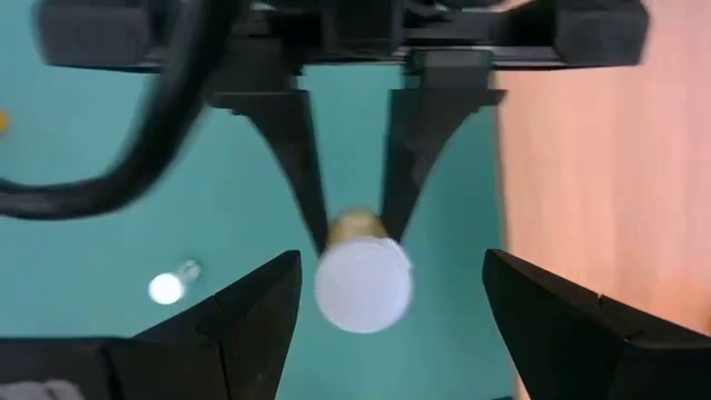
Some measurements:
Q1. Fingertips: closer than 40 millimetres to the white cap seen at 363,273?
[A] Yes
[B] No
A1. A

